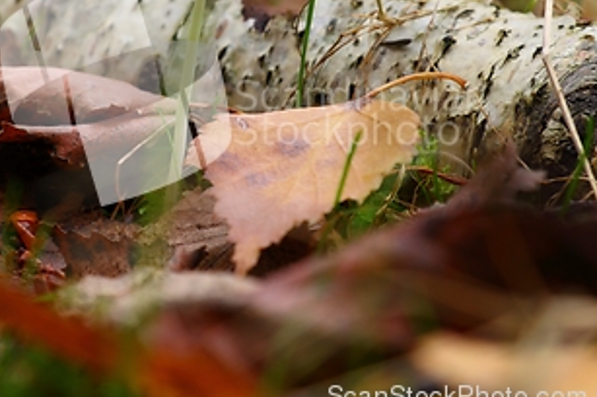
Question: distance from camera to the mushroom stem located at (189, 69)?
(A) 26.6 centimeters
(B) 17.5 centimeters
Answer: A

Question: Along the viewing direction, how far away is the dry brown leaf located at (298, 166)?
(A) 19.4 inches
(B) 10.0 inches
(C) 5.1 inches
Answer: B

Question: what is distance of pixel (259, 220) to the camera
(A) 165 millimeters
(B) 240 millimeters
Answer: B

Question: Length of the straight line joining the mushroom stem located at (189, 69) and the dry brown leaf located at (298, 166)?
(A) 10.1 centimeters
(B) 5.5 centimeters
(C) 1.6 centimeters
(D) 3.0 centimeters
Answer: D

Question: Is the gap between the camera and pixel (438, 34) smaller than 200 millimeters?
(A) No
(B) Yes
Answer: A

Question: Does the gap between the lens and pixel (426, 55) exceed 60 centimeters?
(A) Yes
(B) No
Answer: B

